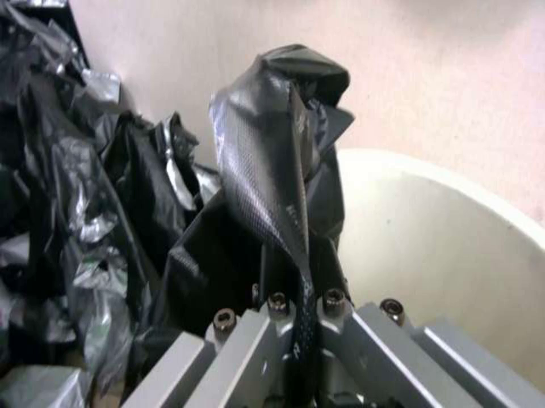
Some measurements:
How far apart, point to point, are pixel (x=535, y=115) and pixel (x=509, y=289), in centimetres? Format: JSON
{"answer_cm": 22.7}
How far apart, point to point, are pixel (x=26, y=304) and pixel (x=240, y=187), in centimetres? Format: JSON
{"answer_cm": 38.0}
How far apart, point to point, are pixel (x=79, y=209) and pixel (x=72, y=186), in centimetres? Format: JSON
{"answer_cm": 2.2}
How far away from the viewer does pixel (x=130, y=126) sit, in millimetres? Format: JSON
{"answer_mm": 402}
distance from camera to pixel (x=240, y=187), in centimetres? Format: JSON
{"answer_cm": 11.4}
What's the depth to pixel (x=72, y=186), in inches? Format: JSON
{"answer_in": 12.8}
